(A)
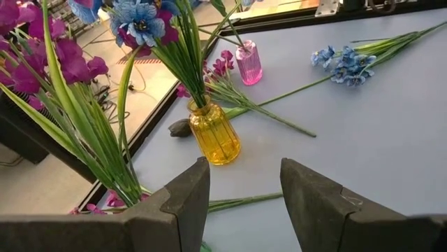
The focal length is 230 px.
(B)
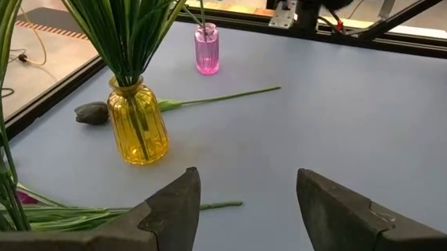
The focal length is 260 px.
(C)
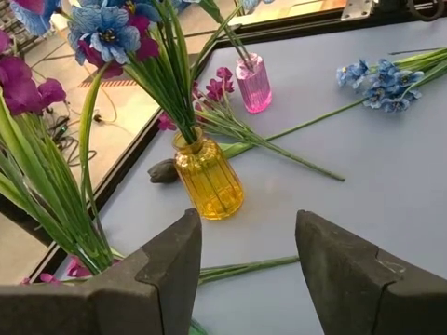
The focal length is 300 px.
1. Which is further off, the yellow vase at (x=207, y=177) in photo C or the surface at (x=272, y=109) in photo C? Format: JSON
{"estimate": "surface at (x=272, y=109) in photo C"}
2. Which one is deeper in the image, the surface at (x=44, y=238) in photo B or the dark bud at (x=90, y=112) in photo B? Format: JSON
{"estimate": "dark bud at (x=90, y=112) in photo B"}
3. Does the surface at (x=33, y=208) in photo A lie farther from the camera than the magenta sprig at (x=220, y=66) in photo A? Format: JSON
{"estimate": true}
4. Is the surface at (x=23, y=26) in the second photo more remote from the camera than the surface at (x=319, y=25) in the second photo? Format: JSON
{"estimate": true}
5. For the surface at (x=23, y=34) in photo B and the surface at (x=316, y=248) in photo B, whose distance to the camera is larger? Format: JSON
{"estimate": "surface at (x=23, y=34) in photo B"}
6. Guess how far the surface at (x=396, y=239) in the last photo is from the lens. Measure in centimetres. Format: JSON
{"estimate_cm": 28.3}
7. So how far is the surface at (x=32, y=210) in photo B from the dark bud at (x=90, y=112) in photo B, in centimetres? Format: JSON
{"estimate_cm": 15.5}
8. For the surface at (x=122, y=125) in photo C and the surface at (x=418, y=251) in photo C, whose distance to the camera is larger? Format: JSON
{"estimate": "surface at (x=122, y=125) in photo C"}
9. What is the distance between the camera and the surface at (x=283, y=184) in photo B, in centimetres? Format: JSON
{"estimate_cm": 31.1}
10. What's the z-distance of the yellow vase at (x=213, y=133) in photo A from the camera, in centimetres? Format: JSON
{"estimate_cm": 33.3}
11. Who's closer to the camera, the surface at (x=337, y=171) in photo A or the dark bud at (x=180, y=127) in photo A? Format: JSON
{"estimate": "surface at (x=337, y=171) in photo A"}
